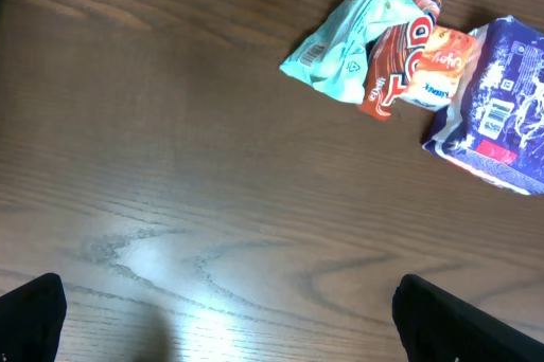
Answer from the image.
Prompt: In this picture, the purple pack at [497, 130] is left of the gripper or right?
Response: right

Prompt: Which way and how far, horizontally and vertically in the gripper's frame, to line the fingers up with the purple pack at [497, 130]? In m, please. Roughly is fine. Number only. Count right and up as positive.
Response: (0.24, -0.03)

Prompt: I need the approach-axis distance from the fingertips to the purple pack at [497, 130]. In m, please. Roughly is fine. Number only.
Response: 0.22

